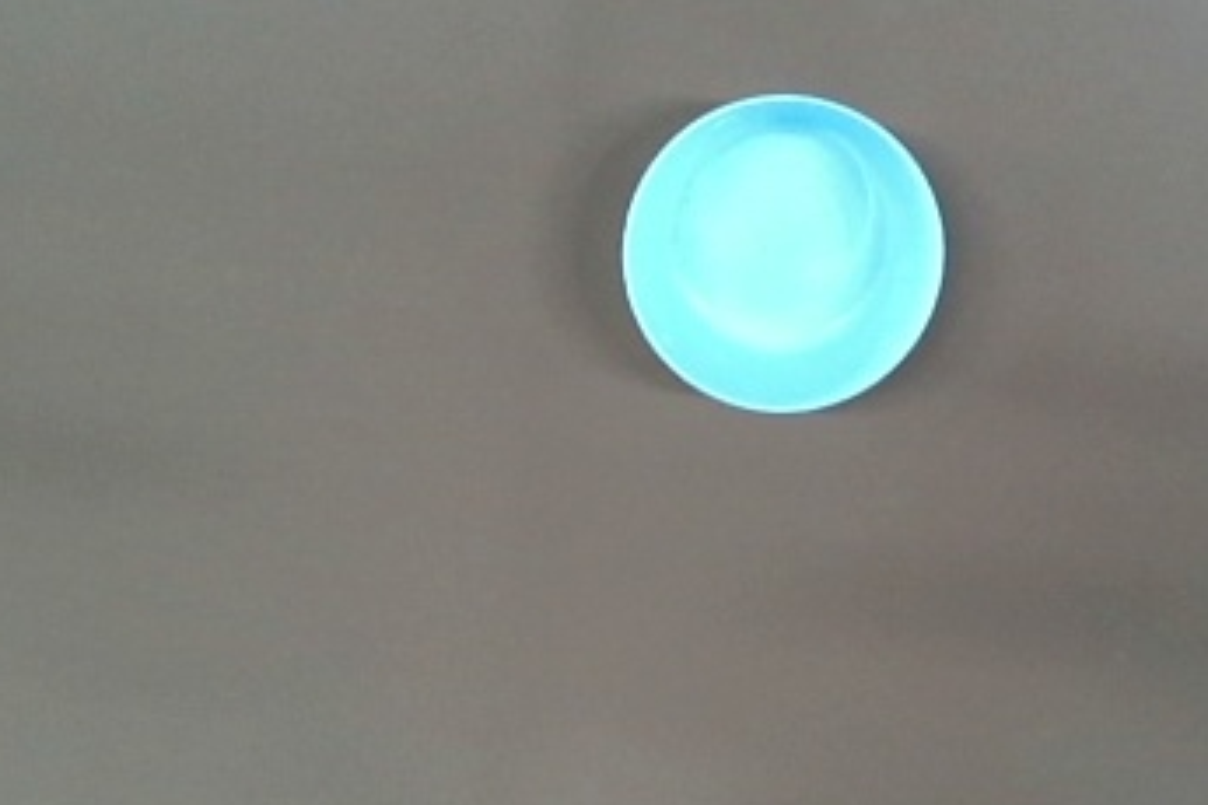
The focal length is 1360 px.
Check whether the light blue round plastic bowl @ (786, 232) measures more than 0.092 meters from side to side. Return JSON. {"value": true}
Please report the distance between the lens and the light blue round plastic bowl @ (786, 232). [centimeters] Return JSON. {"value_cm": 54.4}
